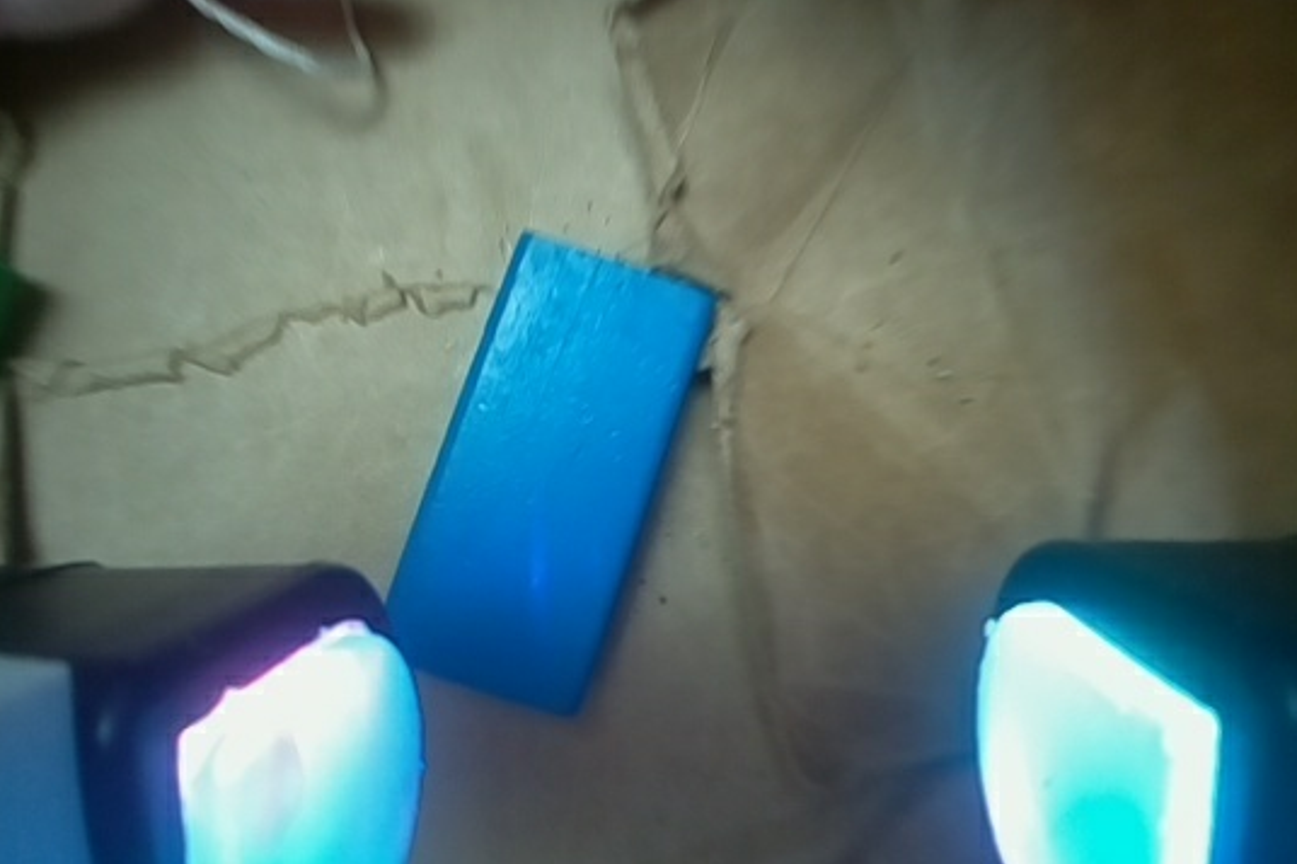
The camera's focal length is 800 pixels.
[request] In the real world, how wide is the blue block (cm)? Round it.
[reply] roughly 3 cm
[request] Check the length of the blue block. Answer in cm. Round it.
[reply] roughly 6 cm
